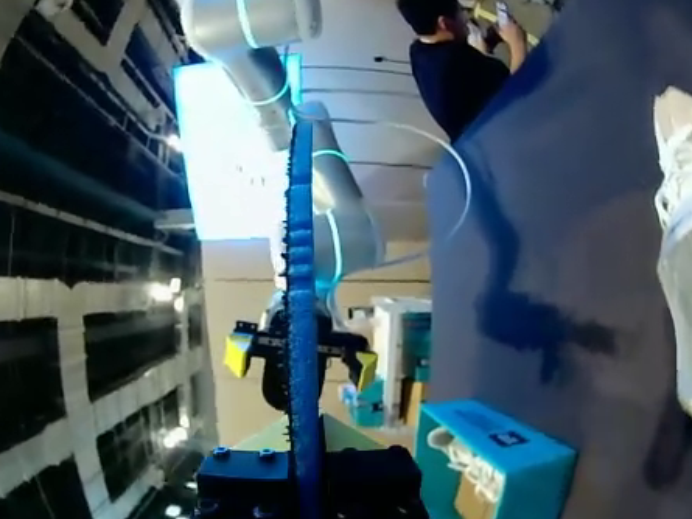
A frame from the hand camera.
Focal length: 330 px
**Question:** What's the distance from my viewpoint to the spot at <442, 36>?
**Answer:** approximately 870 mm

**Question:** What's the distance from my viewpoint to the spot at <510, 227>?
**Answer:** approximately 593 mm

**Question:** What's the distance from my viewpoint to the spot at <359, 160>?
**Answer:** approximately 2211 mm

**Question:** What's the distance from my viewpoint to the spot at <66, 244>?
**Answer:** approximately 3169 mm

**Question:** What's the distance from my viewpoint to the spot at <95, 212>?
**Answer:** approximately 3707 mm

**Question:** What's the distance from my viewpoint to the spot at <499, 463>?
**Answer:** approximately 339 mm

